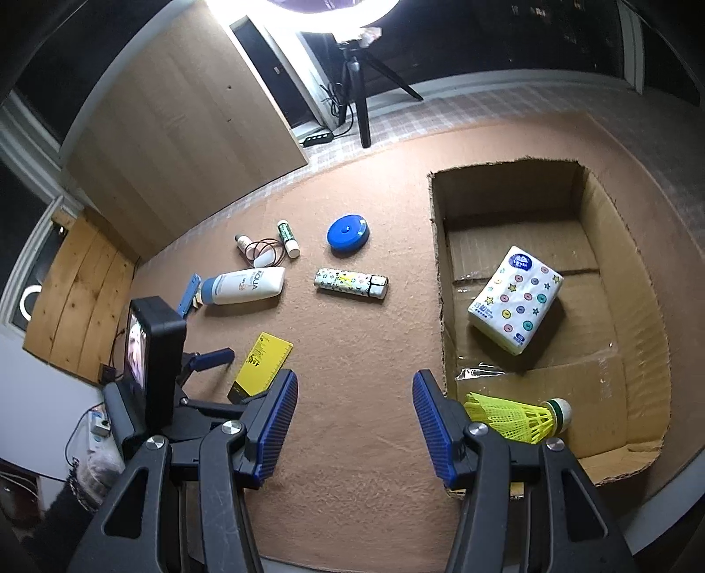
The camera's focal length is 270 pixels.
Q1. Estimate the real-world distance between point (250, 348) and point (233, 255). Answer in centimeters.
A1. 17.2 cm.

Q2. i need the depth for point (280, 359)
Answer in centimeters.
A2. 26.4 cm.

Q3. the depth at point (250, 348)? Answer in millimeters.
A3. 289 mm.

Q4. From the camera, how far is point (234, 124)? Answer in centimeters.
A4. 35.3 cm.

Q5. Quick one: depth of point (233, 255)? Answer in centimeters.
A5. 38.5 cm.

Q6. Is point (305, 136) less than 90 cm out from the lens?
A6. Yes.

